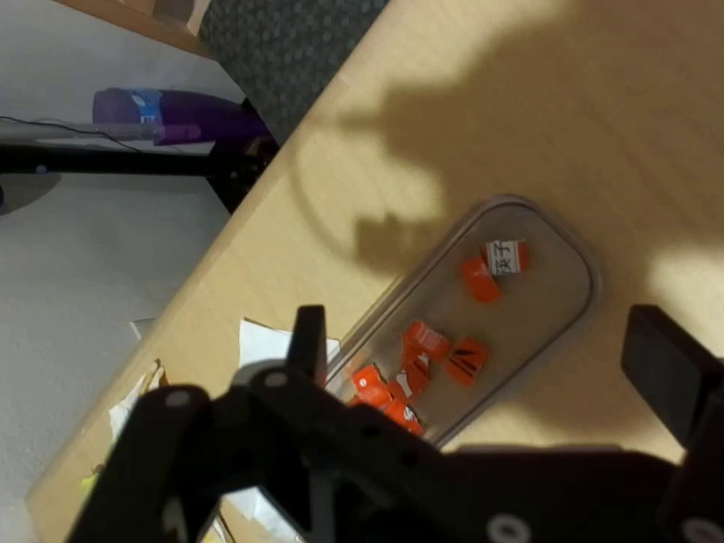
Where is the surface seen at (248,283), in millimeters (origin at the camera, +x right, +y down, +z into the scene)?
(-92, 10, 454)

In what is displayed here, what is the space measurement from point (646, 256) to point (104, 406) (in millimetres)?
507

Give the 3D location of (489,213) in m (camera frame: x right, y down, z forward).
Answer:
(0.078, -0.035, 0.337)

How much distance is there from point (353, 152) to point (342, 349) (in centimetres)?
14.1

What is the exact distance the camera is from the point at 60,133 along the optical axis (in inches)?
39.51

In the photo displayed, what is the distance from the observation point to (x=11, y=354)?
828 mm

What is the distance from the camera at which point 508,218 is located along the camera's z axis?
331 mm

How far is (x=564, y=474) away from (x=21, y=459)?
83.7 cm

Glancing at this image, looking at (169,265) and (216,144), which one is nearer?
(169,265)

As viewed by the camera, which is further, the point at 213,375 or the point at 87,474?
the point at 87,474

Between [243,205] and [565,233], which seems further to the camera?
[243,205]

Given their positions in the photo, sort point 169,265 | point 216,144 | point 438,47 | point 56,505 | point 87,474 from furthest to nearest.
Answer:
1. point 216,144
2. point 169,265
3. point 56,505
4. point 87,474
5. point 438,47

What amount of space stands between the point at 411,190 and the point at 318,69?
0.460m

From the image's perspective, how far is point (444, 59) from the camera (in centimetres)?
34.7

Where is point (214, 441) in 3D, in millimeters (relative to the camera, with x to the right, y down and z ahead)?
(-29, 34, 111)

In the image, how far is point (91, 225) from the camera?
3.608 ft

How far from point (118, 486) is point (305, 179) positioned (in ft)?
1.129

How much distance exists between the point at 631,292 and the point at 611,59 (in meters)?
0.126

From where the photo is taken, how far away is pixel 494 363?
34.2 cm

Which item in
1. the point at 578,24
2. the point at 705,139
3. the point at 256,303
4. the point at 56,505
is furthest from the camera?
the point at 56,505

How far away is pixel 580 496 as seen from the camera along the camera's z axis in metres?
0.085

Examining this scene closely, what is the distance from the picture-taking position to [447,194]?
0.352 m

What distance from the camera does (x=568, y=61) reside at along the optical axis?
30.6cm
